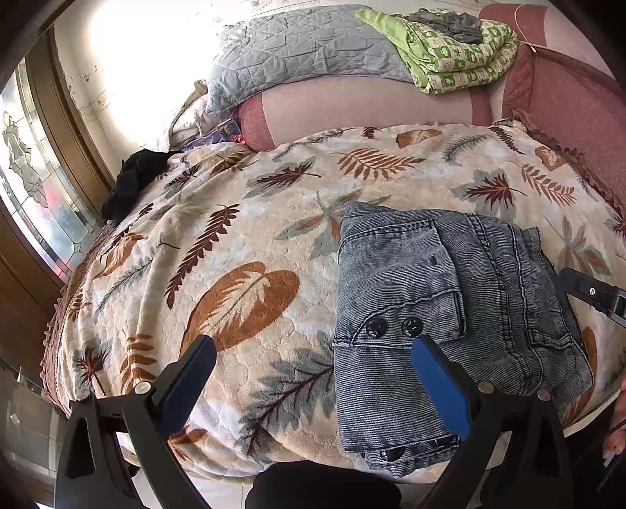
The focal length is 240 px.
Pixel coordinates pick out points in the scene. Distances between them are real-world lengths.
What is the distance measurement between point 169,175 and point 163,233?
406 mm

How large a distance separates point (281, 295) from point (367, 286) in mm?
98

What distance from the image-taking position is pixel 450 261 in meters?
0.155

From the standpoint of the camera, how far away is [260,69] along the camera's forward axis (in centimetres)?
47.8

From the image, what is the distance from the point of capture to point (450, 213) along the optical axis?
0.198 m

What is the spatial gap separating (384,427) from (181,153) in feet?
2.818

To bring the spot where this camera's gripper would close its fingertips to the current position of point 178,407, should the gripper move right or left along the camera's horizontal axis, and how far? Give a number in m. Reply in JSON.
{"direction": "left", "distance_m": 0.046}

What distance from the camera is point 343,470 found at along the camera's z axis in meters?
0.146

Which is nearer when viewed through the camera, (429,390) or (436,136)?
(429,390)

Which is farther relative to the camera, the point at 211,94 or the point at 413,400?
the point at 211,94

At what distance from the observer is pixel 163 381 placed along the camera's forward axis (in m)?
0.066

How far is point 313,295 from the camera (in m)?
0.234

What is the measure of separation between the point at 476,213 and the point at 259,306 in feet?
1.009

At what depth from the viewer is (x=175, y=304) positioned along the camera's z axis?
10.85 inches

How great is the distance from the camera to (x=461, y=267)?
154mm

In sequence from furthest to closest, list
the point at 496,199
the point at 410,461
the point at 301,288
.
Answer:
the point at 496,199 → the point at 301,288 → the point at 410,461

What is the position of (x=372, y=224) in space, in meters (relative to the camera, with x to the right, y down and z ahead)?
(0.057, -0.042, 0.220)

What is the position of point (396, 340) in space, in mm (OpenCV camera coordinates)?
(55, 46, 145)

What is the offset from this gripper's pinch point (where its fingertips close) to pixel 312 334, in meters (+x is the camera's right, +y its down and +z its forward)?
(0.000, 0.021, 0.071)

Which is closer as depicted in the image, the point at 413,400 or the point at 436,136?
the point at 413,400

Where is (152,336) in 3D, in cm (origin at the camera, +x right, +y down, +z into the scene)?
(-19.8, 8.2, 24.2)

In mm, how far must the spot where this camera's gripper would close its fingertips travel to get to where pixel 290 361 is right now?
74

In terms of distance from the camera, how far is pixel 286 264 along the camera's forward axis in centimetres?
27.9

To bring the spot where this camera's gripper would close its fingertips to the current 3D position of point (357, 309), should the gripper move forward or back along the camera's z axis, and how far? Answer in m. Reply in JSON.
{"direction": "forward", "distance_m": 0.038}

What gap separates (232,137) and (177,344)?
0.640 meters

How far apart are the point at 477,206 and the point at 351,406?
1.030 feet

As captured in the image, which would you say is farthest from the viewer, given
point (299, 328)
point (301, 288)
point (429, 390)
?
point (301, 288)
